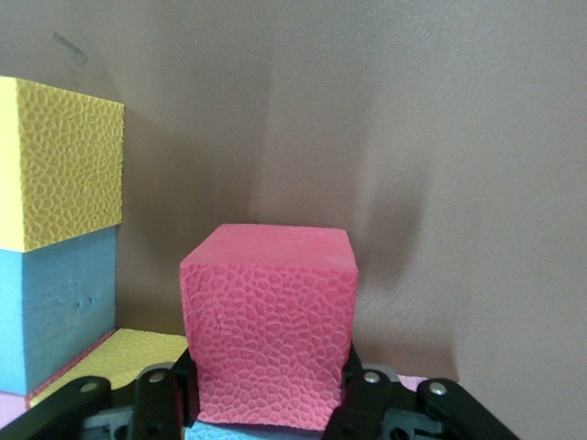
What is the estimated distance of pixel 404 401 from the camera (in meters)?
0.110

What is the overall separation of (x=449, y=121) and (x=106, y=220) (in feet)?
0.547

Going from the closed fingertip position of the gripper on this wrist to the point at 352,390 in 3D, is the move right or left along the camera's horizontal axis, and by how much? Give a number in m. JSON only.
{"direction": "right", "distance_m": 0.027}

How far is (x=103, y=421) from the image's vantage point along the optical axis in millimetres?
102

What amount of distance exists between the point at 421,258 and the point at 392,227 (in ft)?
0.067

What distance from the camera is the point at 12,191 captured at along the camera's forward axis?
0.405 ft

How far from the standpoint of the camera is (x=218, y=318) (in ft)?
0.390

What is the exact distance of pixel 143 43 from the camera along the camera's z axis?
16.6cm

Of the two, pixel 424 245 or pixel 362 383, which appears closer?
pixel 362 383

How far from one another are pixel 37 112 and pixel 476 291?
0.197m

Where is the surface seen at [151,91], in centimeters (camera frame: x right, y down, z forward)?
(-7.0, -6.4, 17.0)

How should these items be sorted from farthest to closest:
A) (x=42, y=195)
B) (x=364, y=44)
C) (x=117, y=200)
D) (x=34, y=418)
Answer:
(x=117, y=200)
(x=364, y=44)
(x=42, y=195)
(x=34, y=418)

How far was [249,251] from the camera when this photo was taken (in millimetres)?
128

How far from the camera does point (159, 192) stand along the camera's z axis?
17.8 cm

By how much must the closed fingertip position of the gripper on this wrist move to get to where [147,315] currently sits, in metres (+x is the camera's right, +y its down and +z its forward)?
(-0.071, -0.012, 0.029)

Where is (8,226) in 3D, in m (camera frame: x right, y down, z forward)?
(-0.103, 0.001, 0.126)

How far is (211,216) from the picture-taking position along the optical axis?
177mm

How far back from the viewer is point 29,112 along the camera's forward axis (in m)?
0.123

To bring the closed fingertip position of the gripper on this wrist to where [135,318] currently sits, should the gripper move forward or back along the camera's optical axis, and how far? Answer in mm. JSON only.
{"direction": "forward", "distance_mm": 30}

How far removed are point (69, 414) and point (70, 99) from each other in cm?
11.4

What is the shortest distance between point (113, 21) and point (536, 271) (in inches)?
9.05

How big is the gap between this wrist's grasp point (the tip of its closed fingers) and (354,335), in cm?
4.3

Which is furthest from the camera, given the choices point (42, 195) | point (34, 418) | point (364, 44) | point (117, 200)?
point (117, 200)

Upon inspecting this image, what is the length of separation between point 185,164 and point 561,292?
0.188 meters

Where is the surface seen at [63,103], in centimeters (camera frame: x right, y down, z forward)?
(-9.0, -4.7, 13.7)

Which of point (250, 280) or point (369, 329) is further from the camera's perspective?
point (369, 329)

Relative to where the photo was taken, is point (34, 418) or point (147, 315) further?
point (147, 315)
